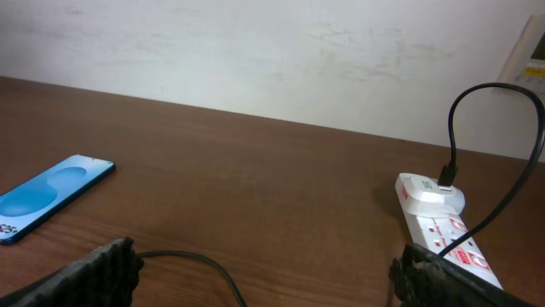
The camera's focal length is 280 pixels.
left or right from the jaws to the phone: left
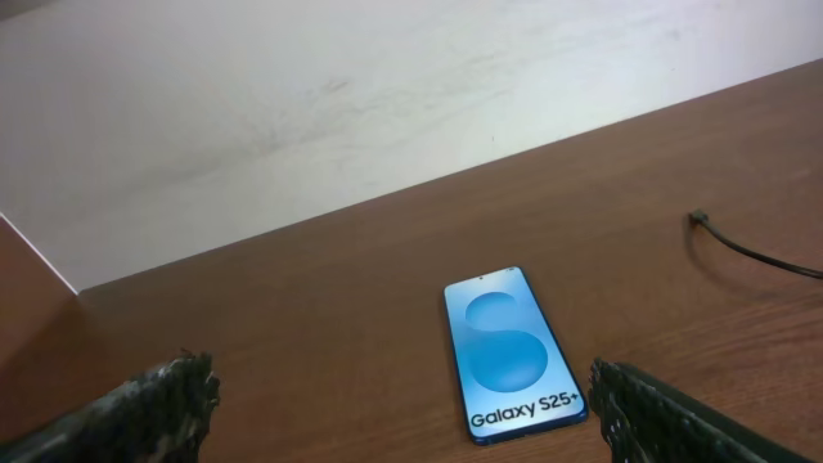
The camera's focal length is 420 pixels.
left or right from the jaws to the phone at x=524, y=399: right
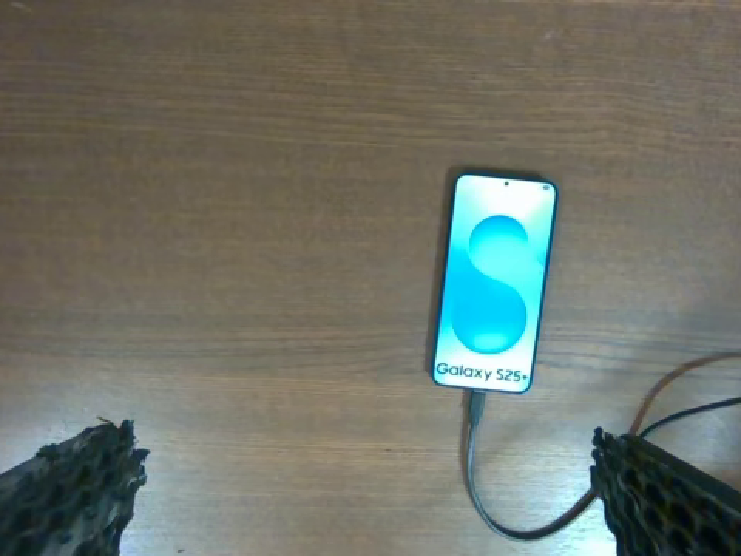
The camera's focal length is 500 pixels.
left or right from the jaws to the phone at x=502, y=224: right
